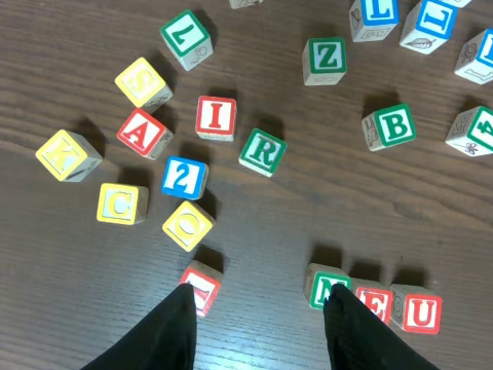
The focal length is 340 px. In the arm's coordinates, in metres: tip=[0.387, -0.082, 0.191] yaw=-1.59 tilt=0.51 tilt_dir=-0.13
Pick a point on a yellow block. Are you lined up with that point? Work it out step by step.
Yellow block: pixel (140, 82)
Going straight down, the gripper lands at: (242, 234)
Offset right in the picture ≈ -0.082 m
Offset up in the picture ≈ 0.122 m
Picture right, in the arm's axes = (cos(yaw), sin(yaw)) = (cos(-1.59), sin(-1.59)) = (-0.019, -1.000)
Picture up, in the arm's axes = (-sin(yaw), cos(yaw)) = (1.000, -0.019)
Move = offset right × picture right + offset up × picture up = -0.082 × (-0.019, -1.000) + 0.122 × (1.000, -0.019) = (0.124, 0.080) m
Target = tip + move = (0.387, -0.082) + (0.124, 0.080) = (0.511, -0.002) m
Distance to move = √(0.124² + 0.080²) = 0.148 m
Lined up (within 0.02 m)? 0.148 ≥ 0.02, so no
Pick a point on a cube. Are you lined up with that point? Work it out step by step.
Cube: pixel (186, 36)
Going straight down, the gripper lands at: (242, 234)
Offset right in the picture ≈ -0.046 m
Offset up in the picture ≈ 0.160 m
Picture right, in the arm's axes = (cos(yaw), sin(yaw)) = (cos(-1.59), sin(-1.59)) = (-0.019, -1.000)
Picture up, in the arm's axes = (-sin(yaw), cos(yaw)) = (1.000, -0.019)
Move = offset right × picture right + offset up × picture up = -0.046 × (-0.019, -1.000) + 0.160 × (1.000, -0.019) = (0.161, 0.043) m
Target = tip + move = (0.387, -0.082) + (0.161, 0.043) = (0.548, -0.039) m
Distance to move = √(0.161² + 0.043²) = 0.167 m
Lined up (within 0.02 m)? 0.167 ≥ 0.02, so no
